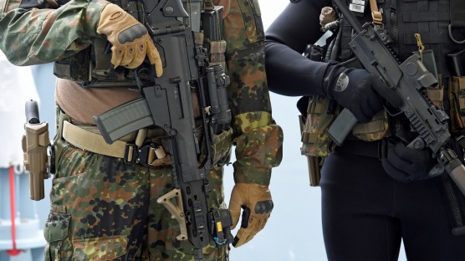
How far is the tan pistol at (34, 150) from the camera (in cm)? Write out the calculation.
Edge pixels: (31, 99), (41, 200)
Physical span ≈ 27.9 cm
Span in pixels = √((41 − 31)² + (200 − 99)²) = 101 px
Focal length ≈ 2960 px
Distance = focal length × physical span / span in pixels = 2960 × 27.9 / 101 = 817.7 cm
